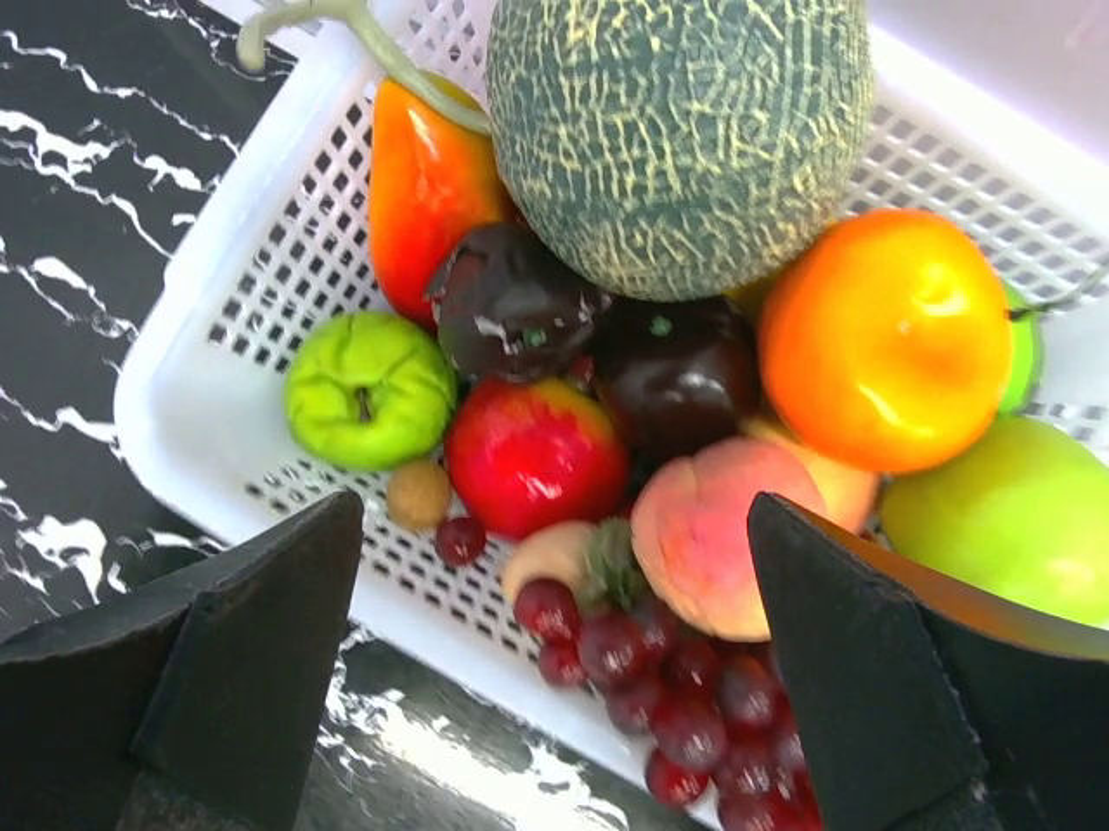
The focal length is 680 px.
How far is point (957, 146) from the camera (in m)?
0.24
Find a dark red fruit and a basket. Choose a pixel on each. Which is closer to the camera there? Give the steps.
Dark red fruit: at (544, 606), depth ≈ 21.2 cm
Basket: at (271, 260), depth ≈ 24.2 cm
Comparison: 21.2 < 24.2
Closer: dark red fruit
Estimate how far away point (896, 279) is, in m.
0.20
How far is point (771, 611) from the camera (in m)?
0.13
